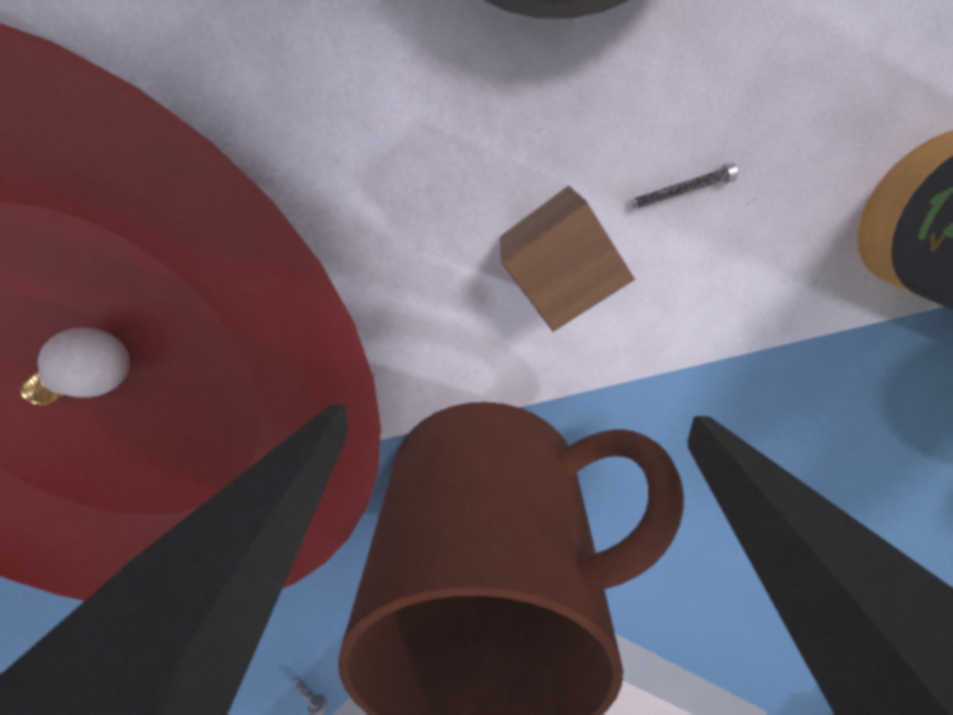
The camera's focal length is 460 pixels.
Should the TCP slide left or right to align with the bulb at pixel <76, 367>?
left
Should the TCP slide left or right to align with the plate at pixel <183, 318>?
left
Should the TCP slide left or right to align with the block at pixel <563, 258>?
right
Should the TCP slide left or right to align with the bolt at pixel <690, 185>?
right
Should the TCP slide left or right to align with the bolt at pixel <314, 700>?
left
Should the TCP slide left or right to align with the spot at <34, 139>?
left
